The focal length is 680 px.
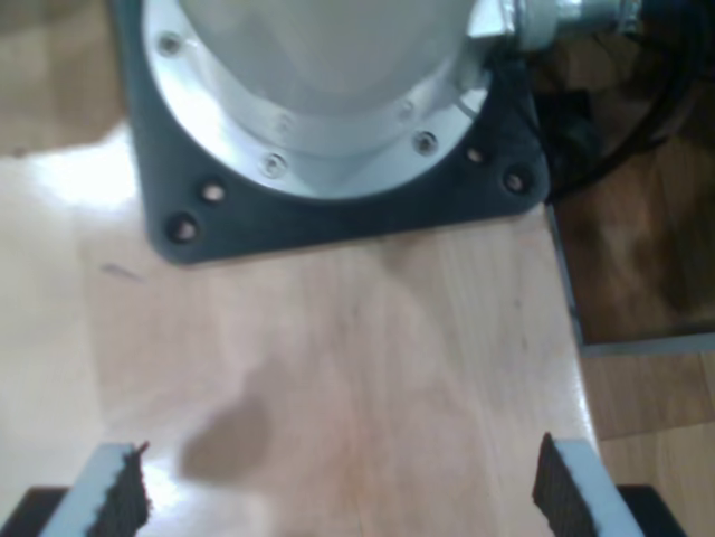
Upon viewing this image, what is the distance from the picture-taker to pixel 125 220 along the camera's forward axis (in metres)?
0.247

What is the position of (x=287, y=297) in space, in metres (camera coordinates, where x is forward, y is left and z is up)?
(0.250, 0.026, -0.009)

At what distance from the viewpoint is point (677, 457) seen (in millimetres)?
1032

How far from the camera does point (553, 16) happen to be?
0.221m

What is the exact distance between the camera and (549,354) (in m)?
0.255

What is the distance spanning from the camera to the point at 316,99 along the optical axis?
16.6cm

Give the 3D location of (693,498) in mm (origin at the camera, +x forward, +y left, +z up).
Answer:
(1027, -500, -335)

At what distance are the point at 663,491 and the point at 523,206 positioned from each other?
3.041 ft

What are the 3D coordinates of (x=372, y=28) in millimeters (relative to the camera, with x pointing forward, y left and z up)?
(134, -3, 48)

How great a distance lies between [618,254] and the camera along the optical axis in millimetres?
1088

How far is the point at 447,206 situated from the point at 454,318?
1.64 inches

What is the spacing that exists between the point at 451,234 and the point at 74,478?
0.159m

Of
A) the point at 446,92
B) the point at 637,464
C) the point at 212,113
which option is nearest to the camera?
the point at 446,92

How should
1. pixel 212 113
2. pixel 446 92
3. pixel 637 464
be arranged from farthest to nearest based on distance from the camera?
pixel 637 464 > pixel 212 113 > pixel 446 92

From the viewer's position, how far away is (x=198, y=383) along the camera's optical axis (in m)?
0.243

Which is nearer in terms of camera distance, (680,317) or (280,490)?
(280,490)

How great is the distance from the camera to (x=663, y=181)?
1105mm

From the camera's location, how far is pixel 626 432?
1.033 meters

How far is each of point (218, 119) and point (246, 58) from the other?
0.077 m

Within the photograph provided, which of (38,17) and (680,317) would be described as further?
(680,317)

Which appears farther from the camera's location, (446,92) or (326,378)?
(326,378)

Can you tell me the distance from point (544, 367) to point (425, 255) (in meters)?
0.061
